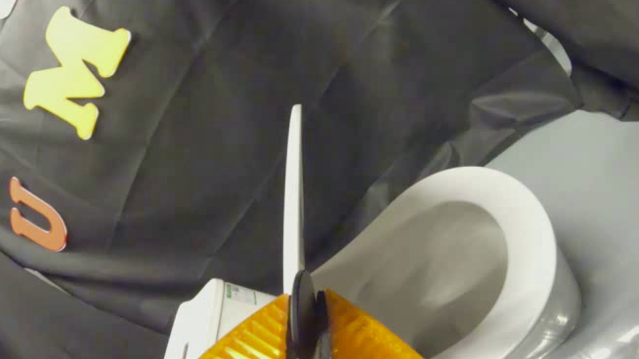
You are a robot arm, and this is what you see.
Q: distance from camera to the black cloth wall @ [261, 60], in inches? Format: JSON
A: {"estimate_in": 34}
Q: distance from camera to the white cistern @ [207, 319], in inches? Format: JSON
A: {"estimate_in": 18}
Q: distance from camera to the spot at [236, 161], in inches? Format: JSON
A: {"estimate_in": 39}
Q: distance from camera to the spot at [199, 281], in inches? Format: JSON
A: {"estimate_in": 47}
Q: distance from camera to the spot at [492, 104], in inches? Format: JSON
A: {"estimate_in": 35}
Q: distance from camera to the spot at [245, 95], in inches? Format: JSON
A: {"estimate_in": 35}
